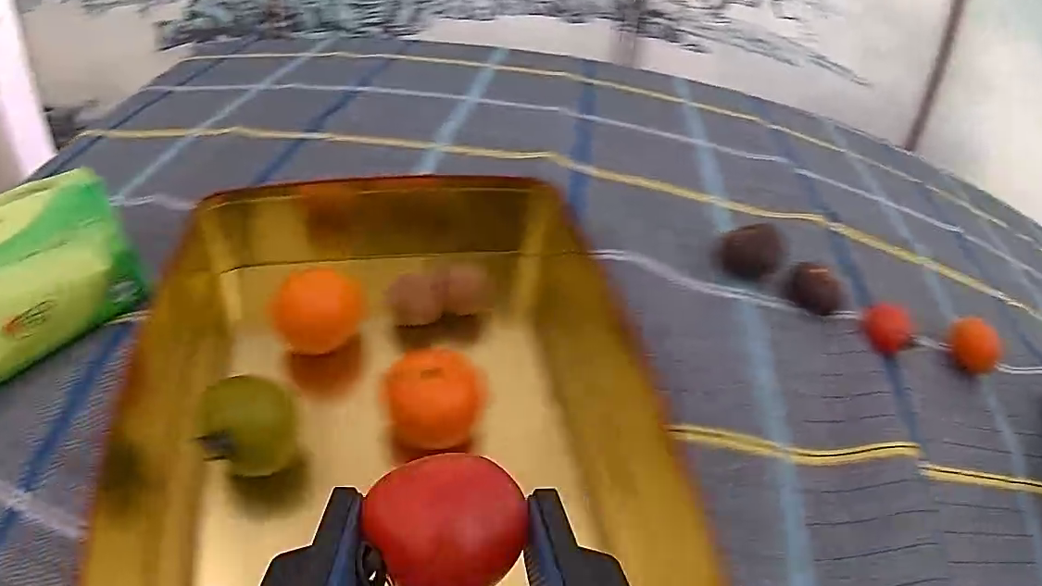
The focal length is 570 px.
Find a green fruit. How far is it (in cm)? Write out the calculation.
Pixel: (252, 426)
Opposite edges: (248, 375), (248, 478)
Size in the image = 478 - 375 = 103 px
True size ≈ 3.6 cm
Depth = focal length * true size / size in the image = 570 * 3.6 / 103 = 19.9 cm
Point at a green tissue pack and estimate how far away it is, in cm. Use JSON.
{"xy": [25, 287], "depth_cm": 21.0}
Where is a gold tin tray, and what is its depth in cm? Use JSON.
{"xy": [636, 454], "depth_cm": 19.1}
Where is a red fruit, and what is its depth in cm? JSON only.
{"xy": [446, 546], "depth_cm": 10.2}
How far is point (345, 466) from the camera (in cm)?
20.8
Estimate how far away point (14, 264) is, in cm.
20.8
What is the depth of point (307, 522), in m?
0.190
